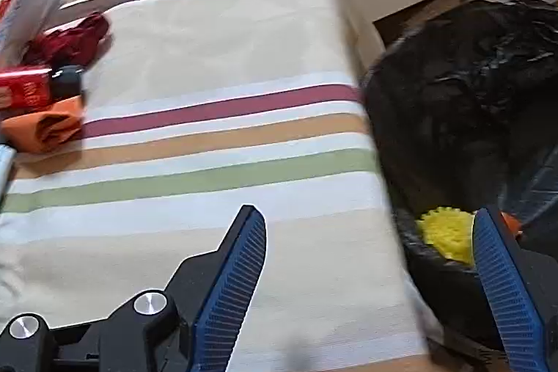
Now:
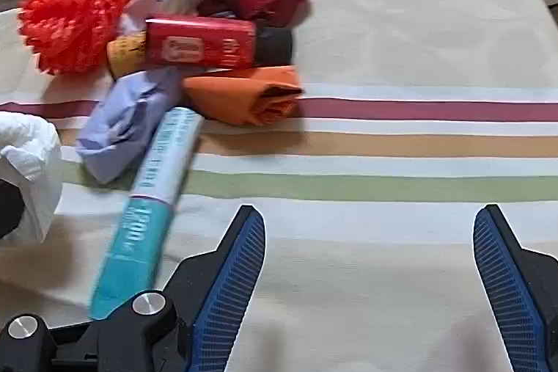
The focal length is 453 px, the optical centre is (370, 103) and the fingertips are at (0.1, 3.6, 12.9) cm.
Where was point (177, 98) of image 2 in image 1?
[0, 138]
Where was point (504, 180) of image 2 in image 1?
[234, 169]
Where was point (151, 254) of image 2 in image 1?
out of view
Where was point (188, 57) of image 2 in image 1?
[1, 103]
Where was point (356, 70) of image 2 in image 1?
[132, 90]
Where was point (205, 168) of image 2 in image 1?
[16, 191]
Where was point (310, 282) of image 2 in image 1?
[66, 271]
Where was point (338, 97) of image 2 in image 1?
[112, 117]
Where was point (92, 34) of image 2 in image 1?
out of view
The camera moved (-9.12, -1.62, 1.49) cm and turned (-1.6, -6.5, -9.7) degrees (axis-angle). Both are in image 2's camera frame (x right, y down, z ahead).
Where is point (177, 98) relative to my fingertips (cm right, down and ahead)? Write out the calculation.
Same point in image 1: (0, 138)
Lens distortion: too large to triangulate
Estimated depth: about 19.1 cm
Right of the camera: about -8.7 cm
Down from the camera: about -0.2 cm
Offset = (right, down, depth) - fingertips = (-8.7, -0.2, 19.1) - (0.1, 3.6, 12.9) = (-8.8, -3.8, 6.2) cm
Would the fingertips close on that exact spot? no
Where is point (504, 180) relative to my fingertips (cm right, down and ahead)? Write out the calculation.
Same point in image 1: (234, 169)
Lens distortion: small
With the camera's turn undone = (234, 169) rotated by (1.6, 6.5, 9.7) degrees = (281, 136)
Shift in x = 281 - 504 = -223 px
Pixels from centre = 281 - 370 = -89 px
Depth = (focal length * move right - pixels from centre * move ahead) / shift = (453 * (-9.12) - (-89) * 1.49) / (-223) = (-4131.36 - (-132.61)) / (-223) = -3998.75 / (-223) = 17.9 cm
Right of the camera: about 5.5 cm
Down from the camera: about 3.2 cm
Offset = (right, down, depth) - fingertips = (5.5, 3.2, 17.9) - (0.1, 3.6, 12.9) = (5.4, -0.4, 5.0) cm
Would the fingertips close on that exact spot? no
